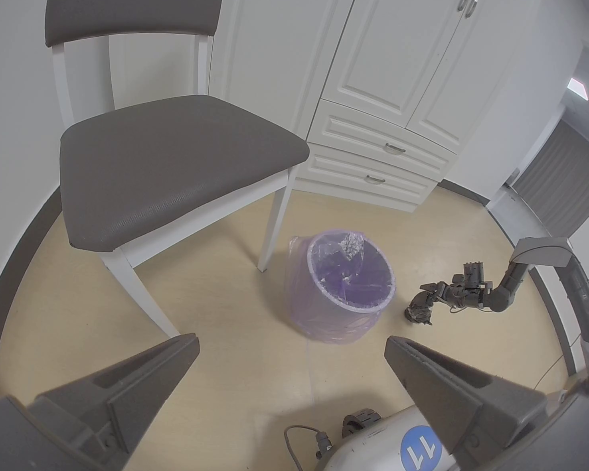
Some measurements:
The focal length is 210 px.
distance camera to the spot at pixel column 397, row 314	69.6 cm
the spot at pixel column 338, row 160 observed depth	89.0 cm
the spot at pixel column 402, row 219 depth	111.5 cm
distance from camera to the spot at pixel column 237, row 87	61.8 cm
3D dist the spot at pixel column 338, row 160 to the spot at pixel column 423, row 229	68.9 cm
camera range to the spot at pixel column 423, row 229	112.6 cm
camera depth of the spot at pixel column 333, row 207	100.8 cm
